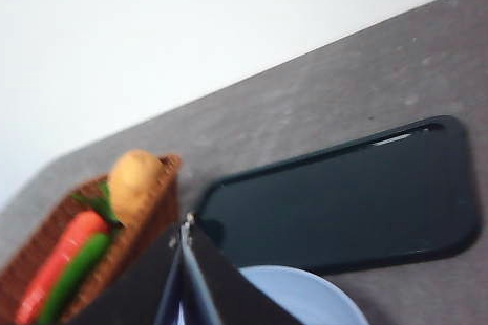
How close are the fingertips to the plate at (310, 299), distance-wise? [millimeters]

roughly 219 mm

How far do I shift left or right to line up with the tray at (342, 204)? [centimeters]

right: 13.1 cm

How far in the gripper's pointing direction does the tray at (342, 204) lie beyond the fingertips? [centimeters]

roughly 23.9 cm

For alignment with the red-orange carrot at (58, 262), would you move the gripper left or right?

left

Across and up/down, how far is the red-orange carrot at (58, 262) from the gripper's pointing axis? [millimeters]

left: 133 mm, down: 232 mm

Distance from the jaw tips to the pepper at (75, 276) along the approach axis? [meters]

roughly 0.290 m

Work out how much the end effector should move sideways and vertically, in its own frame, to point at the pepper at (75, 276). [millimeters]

left: 107 mm, down: 222 mm

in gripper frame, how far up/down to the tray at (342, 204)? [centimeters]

down: 11.3 cm

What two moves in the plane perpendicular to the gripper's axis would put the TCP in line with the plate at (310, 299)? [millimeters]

right: 84 mm, down: 136 mm

